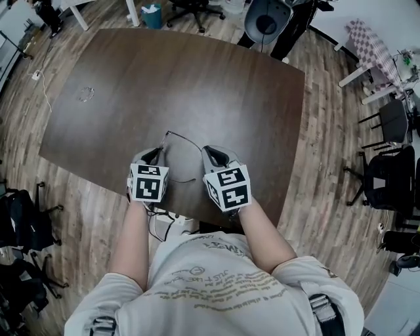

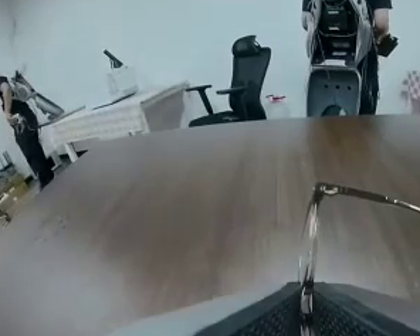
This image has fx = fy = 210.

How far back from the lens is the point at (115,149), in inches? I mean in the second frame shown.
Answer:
29.1
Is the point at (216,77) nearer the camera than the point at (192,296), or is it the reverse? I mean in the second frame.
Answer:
point at (192,296)
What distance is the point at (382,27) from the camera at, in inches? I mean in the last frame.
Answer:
27.7
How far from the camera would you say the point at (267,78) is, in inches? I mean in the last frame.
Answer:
84.7
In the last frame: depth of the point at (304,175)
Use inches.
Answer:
14.1
